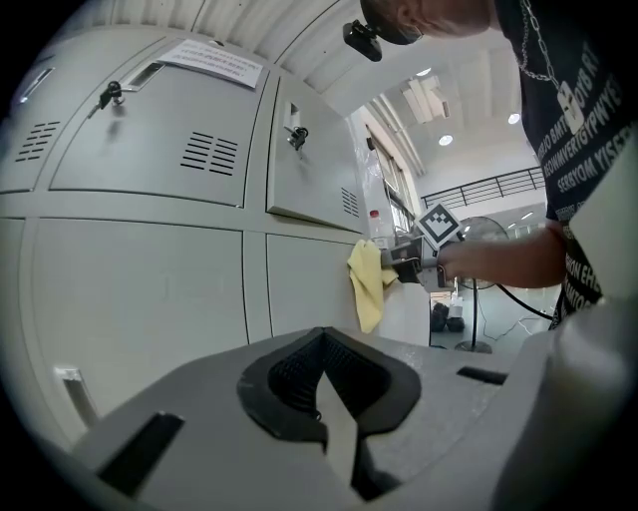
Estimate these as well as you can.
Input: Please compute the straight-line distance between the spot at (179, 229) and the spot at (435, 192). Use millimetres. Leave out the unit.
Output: 6829
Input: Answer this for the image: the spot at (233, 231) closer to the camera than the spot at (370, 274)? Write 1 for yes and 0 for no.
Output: 1
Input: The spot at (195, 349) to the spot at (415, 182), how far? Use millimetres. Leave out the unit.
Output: 6854
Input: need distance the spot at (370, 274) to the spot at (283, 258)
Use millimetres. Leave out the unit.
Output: 172
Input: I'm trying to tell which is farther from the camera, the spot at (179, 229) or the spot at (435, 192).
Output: spot at (435, 192)
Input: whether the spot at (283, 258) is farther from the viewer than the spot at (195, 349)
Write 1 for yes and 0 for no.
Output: 1
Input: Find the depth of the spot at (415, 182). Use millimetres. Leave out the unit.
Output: 4987
